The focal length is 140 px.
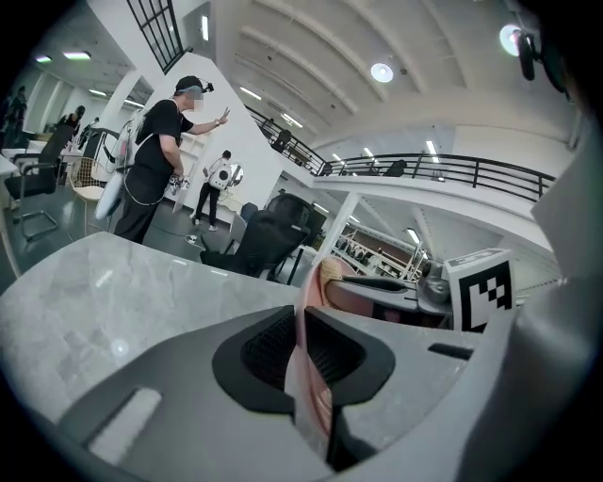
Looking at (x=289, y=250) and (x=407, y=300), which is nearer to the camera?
(x=407, y=300)

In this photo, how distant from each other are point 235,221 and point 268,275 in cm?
83.0

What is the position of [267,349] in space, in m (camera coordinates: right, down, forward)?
(-0.020, 0.068, 0.071)

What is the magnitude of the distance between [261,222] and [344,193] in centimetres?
388.7

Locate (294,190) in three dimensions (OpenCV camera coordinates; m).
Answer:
(-0.216, -1.770, 5.194)

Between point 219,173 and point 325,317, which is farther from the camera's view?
point 219,173

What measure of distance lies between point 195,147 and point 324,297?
11.878 ft

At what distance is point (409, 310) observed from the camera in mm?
102

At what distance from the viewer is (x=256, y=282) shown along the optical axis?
58.4cm

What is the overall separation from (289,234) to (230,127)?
319.2 centimetres

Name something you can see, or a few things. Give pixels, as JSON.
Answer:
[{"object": "plate", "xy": [313, 399]}]

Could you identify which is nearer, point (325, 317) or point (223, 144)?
point (325, 317)

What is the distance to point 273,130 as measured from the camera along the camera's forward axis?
4027 millimetres

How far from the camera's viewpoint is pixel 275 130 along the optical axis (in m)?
4.097

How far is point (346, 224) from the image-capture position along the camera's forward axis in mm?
3745

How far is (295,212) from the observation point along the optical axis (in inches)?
31.80

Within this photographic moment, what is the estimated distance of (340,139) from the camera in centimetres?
448.1

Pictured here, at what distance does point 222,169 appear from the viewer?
94.99 inches
